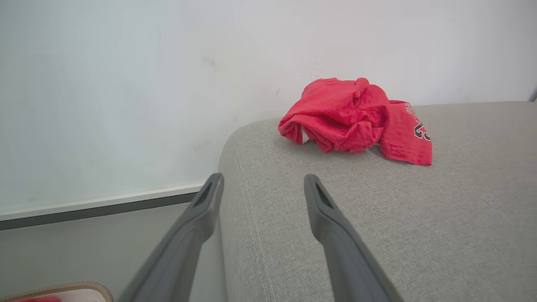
<question>Seen from the camera, does the dark baseboard at <103, 211> have to move closer or farther to get over to the large grey fabric seat cushion at <442, 216>?</question>
<answer>closer</answer>
<question>Which horizontal direction must the large grey fabric seat cushion at <442, 216> itself travel to be centred in the picture?</question>
<answer>left</answer>
<question>If the robot picked up the clothing at <344, 112>, would it need to carry it left or right to reach the large grey fabric seat cushion at <442, 216>?</question>
<answer>right</answer>
<question>Relative to where the clothing at <344, 112> is, is the dark baseboard at <103, 211> closer to the lens or farther from it?</question>
<answer>farther</answer>
<question>Which is it in the photo: is the large grey fabric seat cushion at <442, 216> to the left or to the right of the dark baseboard at <103, 211>?</question>
<answer>right</answer>
<question>in the photo, does the clothing at <344, 112> have to go down or up to get to the large grey fabric seat cushion at <442, 216>?</question>
<answer>down</answer>
